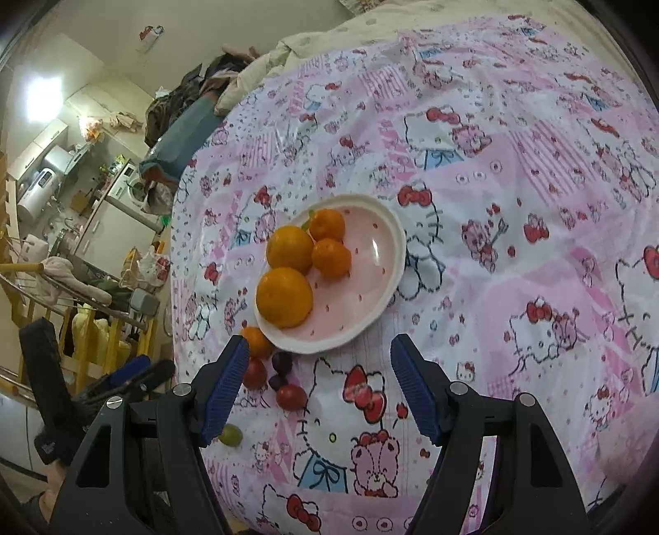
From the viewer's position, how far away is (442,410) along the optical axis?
6.6cm

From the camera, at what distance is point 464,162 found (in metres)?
0.237

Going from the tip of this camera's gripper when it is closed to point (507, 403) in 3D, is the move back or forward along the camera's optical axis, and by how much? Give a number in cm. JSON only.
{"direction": "back", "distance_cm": 6.5}

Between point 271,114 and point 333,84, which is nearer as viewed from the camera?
point 333,84

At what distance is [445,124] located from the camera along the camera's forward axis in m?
0.272

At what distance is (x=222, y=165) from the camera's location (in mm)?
532

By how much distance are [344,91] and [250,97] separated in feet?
1.170

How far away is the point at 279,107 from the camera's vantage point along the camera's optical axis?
535mm

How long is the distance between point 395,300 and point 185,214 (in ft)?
1.629

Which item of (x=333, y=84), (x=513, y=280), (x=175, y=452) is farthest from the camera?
(x=333, y=84)

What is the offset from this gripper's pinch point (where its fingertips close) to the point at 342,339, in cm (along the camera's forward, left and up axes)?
(9.2, -2.0, -2.2)

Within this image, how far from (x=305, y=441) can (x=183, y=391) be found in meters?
0.189

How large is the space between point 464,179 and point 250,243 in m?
0.311

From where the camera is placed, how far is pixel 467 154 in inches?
9.35

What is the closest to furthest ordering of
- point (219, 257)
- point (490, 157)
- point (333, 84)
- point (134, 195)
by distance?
point (490, 157)
point (219, 257)
point (333, 84)
point (134, 195)

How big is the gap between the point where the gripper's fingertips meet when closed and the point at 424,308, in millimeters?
120

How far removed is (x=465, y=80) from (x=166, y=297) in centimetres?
201.5

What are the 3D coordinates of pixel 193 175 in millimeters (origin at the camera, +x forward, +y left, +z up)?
(516, 298, 232)

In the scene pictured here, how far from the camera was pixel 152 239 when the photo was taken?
90.64 inches

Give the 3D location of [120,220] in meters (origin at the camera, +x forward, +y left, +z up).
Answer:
(1.965, 2.037, 0.550)

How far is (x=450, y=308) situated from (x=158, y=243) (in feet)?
8.612

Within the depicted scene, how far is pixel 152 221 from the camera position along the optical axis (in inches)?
89.31

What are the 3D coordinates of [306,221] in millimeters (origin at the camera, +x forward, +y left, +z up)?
(341, 18, 72)

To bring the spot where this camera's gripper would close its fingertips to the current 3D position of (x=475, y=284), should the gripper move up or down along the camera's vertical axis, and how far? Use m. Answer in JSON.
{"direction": "up", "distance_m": 0.027}

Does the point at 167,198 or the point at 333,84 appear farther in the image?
the point at 167,198

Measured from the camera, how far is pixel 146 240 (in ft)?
7.283

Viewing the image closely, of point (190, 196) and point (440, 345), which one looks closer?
point (440, 345)
